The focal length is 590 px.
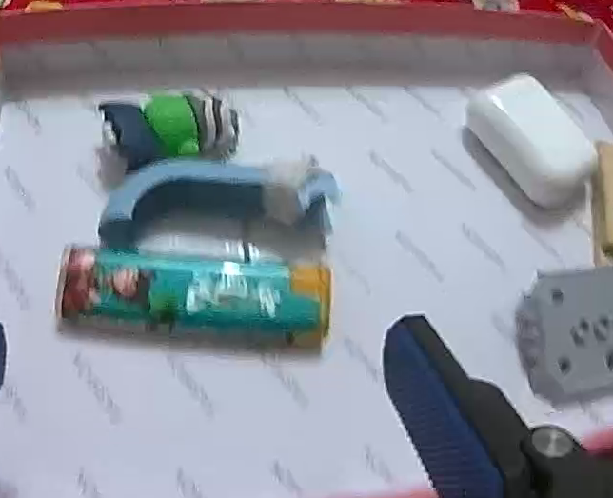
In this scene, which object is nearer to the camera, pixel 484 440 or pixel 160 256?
pixel 484 440

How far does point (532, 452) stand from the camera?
0.265ft

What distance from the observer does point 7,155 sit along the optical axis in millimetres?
188

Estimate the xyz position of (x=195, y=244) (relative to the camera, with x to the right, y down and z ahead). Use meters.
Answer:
(-0.036, -0.001, 0.186)

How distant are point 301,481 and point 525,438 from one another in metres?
0.09

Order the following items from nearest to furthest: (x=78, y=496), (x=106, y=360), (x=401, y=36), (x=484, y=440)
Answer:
(x=484, y=440), (x=78, y=496), (x=106, y=360), (x=401, y=36)

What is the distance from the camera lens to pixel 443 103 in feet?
0.79

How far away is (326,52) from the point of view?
229 millimetres

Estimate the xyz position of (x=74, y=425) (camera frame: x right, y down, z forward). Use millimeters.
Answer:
(-62, 51, 150)

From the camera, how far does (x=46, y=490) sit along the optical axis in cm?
13.9

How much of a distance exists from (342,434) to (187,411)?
0.04 meters

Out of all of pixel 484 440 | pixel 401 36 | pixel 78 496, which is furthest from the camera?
pixel 401 36

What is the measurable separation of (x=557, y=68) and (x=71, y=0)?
24.1 centimetres

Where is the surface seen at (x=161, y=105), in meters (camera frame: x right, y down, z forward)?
(-0.048, -0.048, 0.187)

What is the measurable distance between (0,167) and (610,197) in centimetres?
23.7

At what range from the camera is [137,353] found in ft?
0.54

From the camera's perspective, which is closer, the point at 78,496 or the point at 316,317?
the point at 78,496

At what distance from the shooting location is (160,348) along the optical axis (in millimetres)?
166

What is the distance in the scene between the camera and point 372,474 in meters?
0.16

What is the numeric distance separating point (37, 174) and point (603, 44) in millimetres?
263

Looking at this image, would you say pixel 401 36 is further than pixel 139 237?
Yes

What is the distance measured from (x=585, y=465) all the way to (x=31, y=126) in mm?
203

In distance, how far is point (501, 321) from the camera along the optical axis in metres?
0.19
